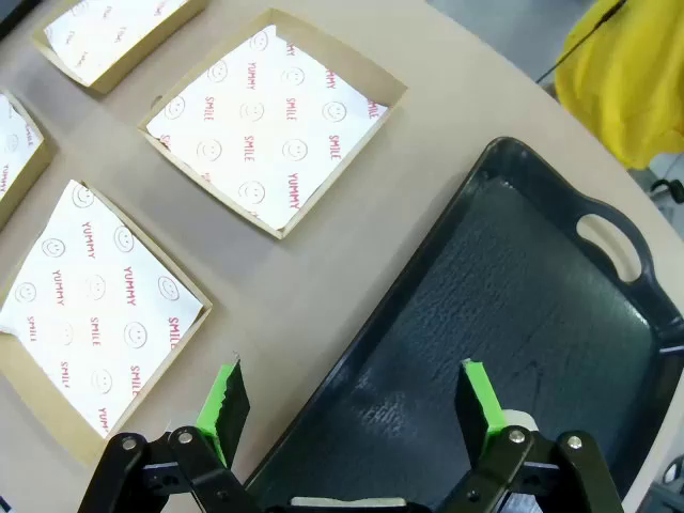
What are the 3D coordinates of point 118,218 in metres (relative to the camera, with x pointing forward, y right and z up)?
(0.221, -0.146, 0.031)

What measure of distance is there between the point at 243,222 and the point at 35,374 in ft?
0.65

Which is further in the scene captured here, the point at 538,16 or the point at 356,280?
the point at 538,16

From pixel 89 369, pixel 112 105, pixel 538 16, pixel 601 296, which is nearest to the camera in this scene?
pixel 89 369

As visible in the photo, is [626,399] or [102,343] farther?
[626,399]

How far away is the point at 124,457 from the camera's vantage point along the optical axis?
7.7cm

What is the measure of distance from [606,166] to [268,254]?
0.33 metres

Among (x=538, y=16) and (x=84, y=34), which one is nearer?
(x=84, y=34)

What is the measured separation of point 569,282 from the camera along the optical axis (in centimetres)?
27.6

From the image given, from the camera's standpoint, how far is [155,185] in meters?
0.25

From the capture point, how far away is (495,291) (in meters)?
0.27

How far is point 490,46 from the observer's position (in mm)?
312

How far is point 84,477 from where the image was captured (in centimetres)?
21.0

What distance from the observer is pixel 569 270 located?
27.8 cm

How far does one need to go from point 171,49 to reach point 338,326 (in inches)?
10.43

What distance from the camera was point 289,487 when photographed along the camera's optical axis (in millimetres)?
225

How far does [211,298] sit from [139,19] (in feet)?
0.88

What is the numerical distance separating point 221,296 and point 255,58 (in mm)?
191

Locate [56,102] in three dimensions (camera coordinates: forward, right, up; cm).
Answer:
(25.0, -25.1, 14.4)

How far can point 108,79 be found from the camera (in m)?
0.24

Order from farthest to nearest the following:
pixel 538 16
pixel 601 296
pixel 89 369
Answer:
pixel 538 16
pixel 601 296
pixel 89 369

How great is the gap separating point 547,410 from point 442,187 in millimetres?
191

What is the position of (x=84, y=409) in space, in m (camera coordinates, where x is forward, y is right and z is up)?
(0.218, -0.183, -0.101)
